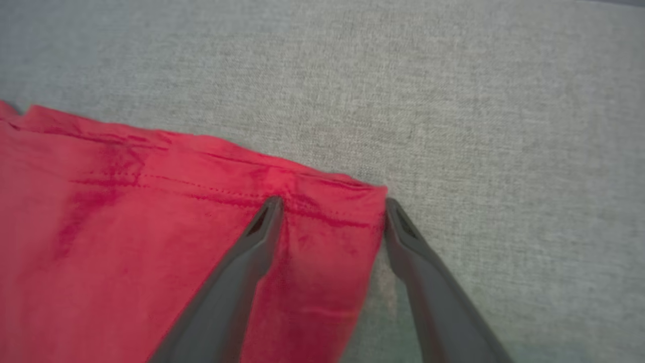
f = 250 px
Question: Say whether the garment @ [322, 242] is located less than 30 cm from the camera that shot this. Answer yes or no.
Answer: Yes

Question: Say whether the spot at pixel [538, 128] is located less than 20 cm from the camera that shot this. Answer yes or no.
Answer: Yes

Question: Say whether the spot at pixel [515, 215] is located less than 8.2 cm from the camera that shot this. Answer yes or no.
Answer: No

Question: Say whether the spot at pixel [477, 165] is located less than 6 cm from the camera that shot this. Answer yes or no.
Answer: No

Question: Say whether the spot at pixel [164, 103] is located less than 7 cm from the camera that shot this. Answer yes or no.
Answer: No

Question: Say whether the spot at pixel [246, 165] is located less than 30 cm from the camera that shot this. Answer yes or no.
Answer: Yes

